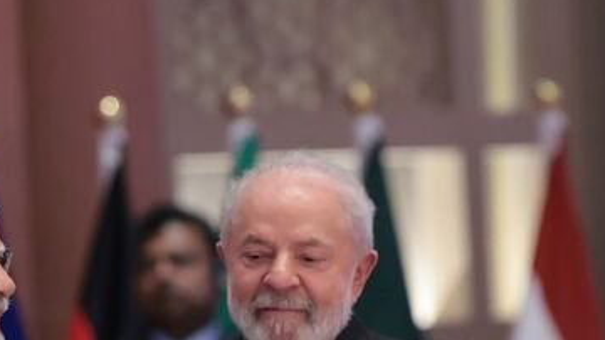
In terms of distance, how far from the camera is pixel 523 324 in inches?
557

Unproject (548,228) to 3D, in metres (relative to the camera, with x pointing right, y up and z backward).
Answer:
(0.78, -0.18, -14.38)

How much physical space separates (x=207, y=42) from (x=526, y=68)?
1.39 meters

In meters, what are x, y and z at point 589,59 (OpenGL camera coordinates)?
(1.09, 0.42, -17.22)

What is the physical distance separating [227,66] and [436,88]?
36.5 inches

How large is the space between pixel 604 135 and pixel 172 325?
4.77 metres

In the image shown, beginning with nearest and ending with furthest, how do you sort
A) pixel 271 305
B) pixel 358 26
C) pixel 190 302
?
1. pixel 271 305
2. pixel 190 302
3. pixel 358 26

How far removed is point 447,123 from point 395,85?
265mm

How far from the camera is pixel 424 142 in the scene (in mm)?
16572

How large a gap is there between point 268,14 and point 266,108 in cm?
40

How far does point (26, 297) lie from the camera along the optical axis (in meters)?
14.5

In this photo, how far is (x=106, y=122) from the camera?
14132 mm

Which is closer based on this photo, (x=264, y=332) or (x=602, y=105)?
(x=264, y=332)

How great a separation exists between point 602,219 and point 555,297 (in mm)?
2926

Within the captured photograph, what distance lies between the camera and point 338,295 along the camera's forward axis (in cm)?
791

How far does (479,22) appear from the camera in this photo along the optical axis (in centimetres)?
1690

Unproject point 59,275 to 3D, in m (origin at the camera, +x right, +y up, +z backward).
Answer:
(-0.80, -0.34, -14.81)

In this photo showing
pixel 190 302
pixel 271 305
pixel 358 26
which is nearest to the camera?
pixel 271 305

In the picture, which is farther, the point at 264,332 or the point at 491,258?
the point at 491,258

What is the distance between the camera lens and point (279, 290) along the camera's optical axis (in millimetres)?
7815

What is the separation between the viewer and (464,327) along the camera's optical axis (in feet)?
54.4

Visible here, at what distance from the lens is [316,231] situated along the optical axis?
310 inches

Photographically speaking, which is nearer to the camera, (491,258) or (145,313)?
(145,313)
